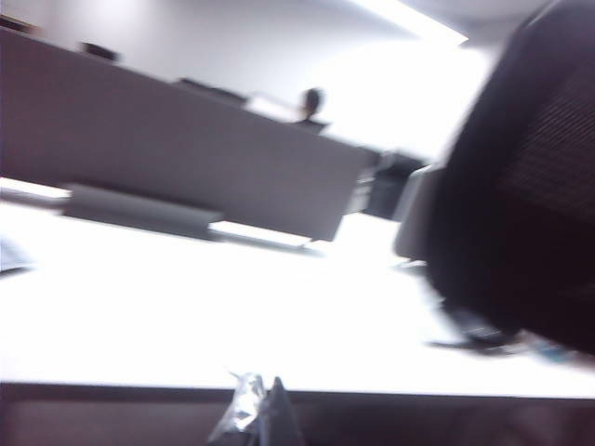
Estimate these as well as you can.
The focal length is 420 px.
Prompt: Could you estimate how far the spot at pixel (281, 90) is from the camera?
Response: 4.834 metres

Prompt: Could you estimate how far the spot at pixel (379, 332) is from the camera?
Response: 0.931 metres

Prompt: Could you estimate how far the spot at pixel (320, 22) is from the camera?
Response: 4.685 metres

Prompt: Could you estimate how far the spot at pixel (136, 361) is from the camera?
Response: 0.558 metres

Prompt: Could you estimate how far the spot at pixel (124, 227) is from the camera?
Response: 1.022 metres

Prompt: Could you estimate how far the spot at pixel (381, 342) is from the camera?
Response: 0.886 metres

